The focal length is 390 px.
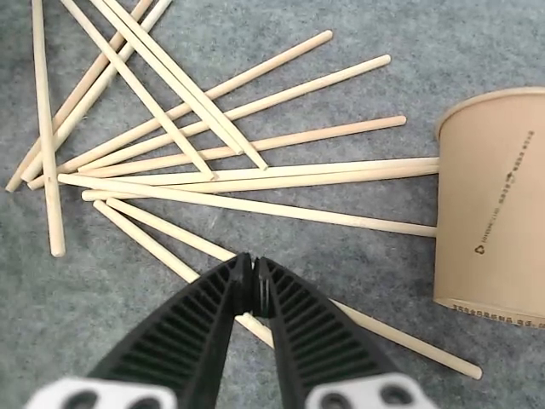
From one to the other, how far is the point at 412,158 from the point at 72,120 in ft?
0.599

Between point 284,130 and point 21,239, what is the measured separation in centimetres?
14.1

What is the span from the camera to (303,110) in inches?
8.60

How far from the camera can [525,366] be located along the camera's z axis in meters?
0.171

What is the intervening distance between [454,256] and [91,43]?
0.223m

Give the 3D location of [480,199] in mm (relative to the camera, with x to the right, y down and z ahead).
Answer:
(82, -1, 150)

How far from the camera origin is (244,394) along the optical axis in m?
0.163

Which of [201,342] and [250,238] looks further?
[250,238]

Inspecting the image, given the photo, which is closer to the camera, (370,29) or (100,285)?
(100,285)

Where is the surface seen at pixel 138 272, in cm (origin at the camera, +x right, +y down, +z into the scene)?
(-6.0, 3.3, 17.9)

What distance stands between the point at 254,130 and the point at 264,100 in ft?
0.062

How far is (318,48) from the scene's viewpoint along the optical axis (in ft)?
0.777

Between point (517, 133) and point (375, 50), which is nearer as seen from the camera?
point (517, 133)

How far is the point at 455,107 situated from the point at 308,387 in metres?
0.142

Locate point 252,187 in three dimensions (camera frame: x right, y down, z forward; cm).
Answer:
(-0.8, -0.7, 19.4)

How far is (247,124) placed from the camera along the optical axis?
214 millimetres

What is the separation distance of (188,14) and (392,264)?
19.1 centimetres

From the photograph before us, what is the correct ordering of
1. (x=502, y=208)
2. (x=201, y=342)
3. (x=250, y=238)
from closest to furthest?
(x=201, y=342) < (x=502, y=208) < (x=250, y=238)

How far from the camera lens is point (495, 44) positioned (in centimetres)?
24.3

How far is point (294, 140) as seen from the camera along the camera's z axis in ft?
0.681

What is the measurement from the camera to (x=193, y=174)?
194mm

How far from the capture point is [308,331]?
0.315 ft

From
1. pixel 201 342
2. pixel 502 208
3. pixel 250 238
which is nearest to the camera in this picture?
pixel 201 342
